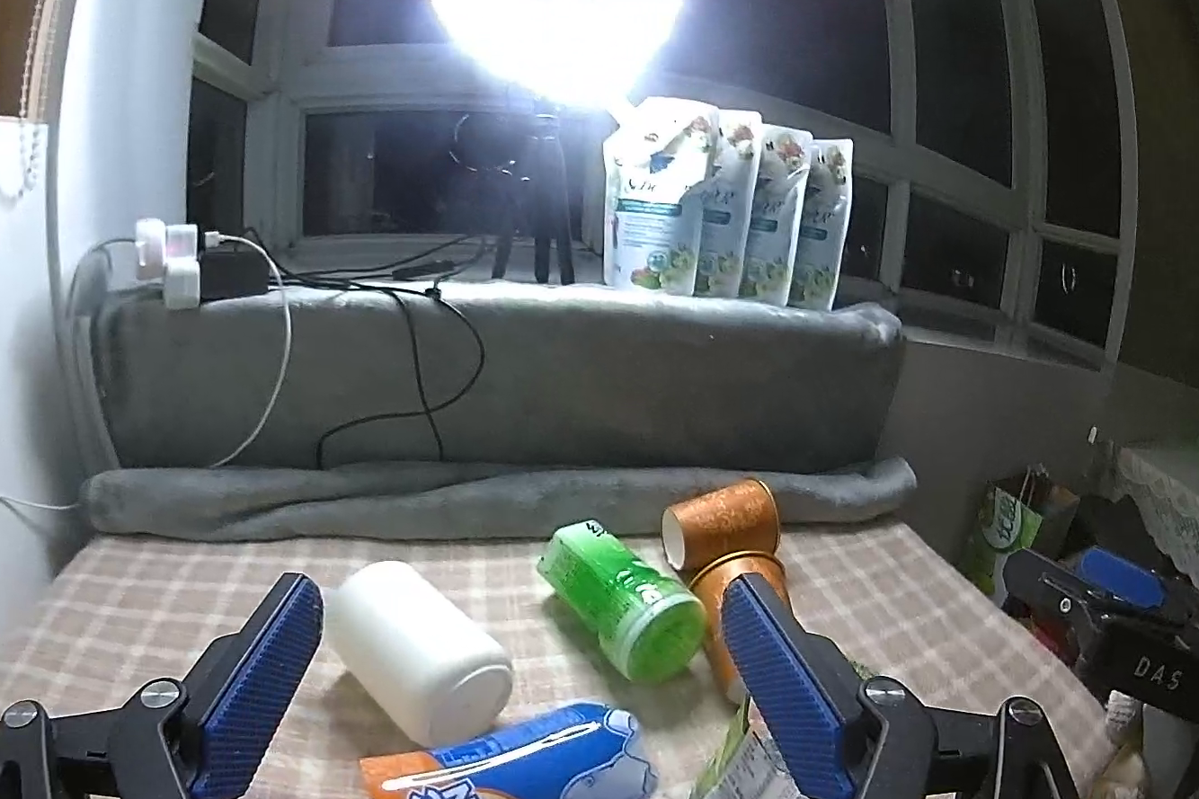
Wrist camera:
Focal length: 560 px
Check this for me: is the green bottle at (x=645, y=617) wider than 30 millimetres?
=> Yes
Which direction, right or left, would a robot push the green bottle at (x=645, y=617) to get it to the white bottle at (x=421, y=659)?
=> left
